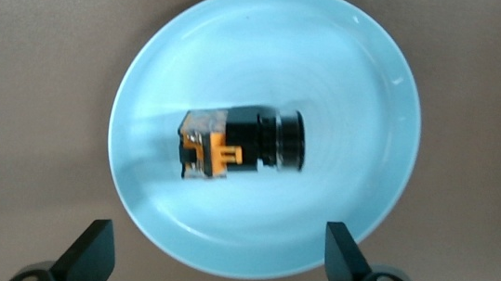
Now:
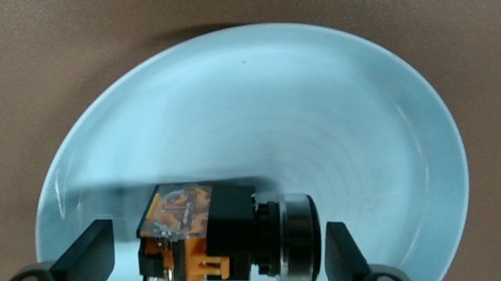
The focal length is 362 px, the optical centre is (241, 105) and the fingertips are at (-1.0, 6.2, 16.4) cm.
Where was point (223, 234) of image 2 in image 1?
[237, 132]
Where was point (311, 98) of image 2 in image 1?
[298, 44]
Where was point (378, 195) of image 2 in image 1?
[355, 121]
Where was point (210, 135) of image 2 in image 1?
[226, 72]
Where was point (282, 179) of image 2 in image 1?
[280, 106]
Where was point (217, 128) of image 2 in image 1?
[231, 66]
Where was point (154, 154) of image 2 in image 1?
[186, 88]
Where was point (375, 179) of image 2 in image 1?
[351, 108]
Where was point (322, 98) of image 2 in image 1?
[306, 44]
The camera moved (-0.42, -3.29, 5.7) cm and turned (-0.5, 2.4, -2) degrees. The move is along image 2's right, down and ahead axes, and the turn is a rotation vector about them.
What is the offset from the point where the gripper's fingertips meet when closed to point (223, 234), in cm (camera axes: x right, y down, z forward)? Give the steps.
Match in image 1: (237, 132)
Lens distortion: small
With the camera's turn undone = (237, 132) rotated by (0.5, -2.4, 2) degrees = (221, 128)
Shift in y = 128 - 234 = -106 px
Pixels from centre = 128 - 105 = 23 px
Depth = (focal length × move down - pixels from centre × move ahead) / shift = (362 × (-3.29) - 23 × 5.7) / (-106) = (-1190.98 - 131.1) / (-106) = -1322.08 / (-106) = 12.5 cm
Right of the camera = (x - centre x) × depth / focal length = (223 - 241) × 12.5 / 362 = -0.6 cm
Down from the camera = (y - centre y) × depth / focal length = (234 - 105) × 12.5 / 362 = 4.5 cm
From the fingertips = (right, down, depth) - fingertips = (-0.6, 4.5, 12.5) - (-1.0, 6.2, 16.4) = (0.4, -1.7, -3.9) cm
Is that point where the fingertips would close? no
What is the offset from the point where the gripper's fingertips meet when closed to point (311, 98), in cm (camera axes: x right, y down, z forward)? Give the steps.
Match in image 1: (298, 44)
Lens distortion: small
With the camera's turn undone = (298, 44) rotated by (0.5, -2.4, 2) degrees = (285, 43)
Shift in y = 43 - 98 = -55 px
Pixels from centre = 43 - 105 = -62 px
Depth = (focal length × move down - pixels from centre × move ahead) / shift = (362 × (-3.29) - (-62) × 5.7) / (-55) = (-1190.98 - (-353.4)) / (-55) = -837.58 / (-55) = 15.2 cm
Right of the camera = (x - centre x) × depth / focal length = (311 - 241) × 15.2 / 362 = 2.9 cm
Down from the camera = (y - centre y) × depth / focal length = (98 - 105) × 15.2 / 362 = -0.3 cm
From the fingertips = (right, down, depth) - fingertips = (2.9, -0.3, 15.2) - (-1.0, 6.2, 16.4) = (3.9, -6.5, -1.2) cm
Is that point where the fingertips would close? no
